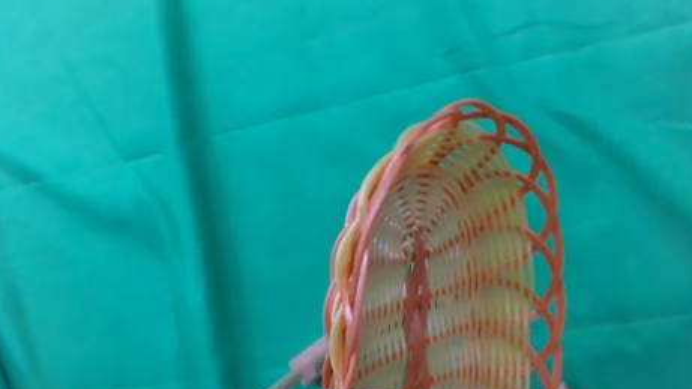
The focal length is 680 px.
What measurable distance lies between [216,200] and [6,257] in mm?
193

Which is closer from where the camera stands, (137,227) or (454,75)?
(454,75)

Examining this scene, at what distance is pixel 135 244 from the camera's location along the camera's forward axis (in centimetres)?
52.1

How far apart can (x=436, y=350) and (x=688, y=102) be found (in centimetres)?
26.5

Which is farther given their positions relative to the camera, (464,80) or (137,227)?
(137,227)

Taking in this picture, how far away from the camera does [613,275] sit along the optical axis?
1.415ft

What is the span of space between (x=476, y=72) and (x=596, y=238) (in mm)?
131

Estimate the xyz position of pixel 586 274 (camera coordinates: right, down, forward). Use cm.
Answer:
(15.5, 5.1, 43.5)

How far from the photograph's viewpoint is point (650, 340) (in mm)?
429

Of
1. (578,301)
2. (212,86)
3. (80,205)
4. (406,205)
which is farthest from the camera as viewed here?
(80,205)

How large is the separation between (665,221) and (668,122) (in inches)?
2.39

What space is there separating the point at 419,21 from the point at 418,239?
250 millimetres

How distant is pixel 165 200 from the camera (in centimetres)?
51.3

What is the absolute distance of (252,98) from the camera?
1.596 ft

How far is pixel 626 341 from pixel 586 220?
0.083m

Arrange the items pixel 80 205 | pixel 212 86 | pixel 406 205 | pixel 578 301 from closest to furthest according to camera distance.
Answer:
1. pixel 406 205
2. pixel 578 301
3. pixel 212 86
4. pixel 80 205

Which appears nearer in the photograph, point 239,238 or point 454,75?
point 454,75

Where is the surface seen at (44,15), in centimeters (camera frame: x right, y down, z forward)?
(-23.1, -13.7, 52.9)

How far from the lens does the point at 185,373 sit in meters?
0.521

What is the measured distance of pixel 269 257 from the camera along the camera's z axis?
1.638 ft

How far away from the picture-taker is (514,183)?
234mm

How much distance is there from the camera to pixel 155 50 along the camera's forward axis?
1.654 ft

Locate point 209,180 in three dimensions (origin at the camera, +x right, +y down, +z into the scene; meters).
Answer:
(-0.101, -0.010, 0.504)
